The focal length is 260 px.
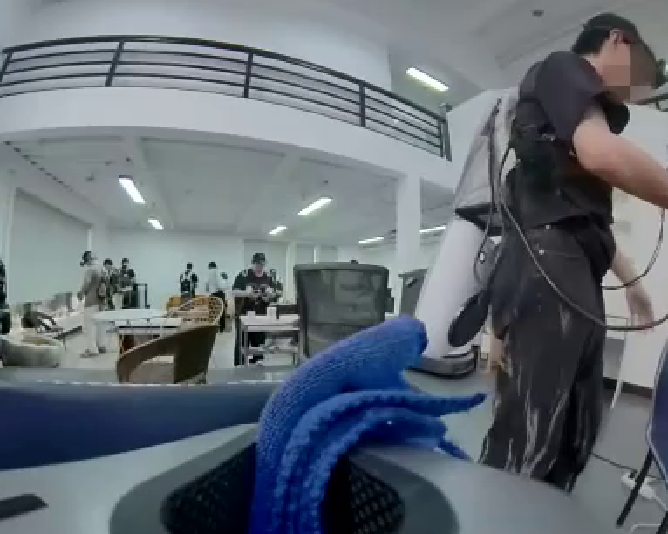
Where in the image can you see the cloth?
(325,426)

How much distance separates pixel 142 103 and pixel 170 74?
582 millimetres

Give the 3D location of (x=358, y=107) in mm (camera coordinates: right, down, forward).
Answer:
(356, -2102, 3272)

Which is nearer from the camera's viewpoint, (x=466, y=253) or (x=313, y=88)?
(x=466, y=253)

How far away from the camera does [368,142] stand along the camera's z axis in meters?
3.116

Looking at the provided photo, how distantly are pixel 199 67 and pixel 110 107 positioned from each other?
42.50 inches

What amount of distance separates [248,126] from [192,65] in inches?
42.63

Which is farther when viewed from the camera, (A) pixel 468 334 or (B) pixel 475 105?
(B) pixel 475 105

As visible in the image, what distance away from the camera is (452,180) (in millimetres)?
3783

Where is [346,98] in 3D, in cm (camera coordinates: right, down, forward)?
(19.7, -216.0, 315.4)

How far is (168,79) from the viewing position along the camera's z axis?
2.235 metres

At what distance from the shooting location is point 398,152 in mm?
3324

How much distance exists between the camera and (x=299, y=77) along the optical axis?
2930mm

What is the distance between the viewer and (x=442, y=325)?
0.642 m

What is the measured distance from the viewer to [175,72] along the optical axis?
7.440 feet

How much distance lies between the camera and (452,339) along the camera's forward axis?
66.4cm

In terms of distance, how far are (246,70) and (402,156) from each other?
7.038ft
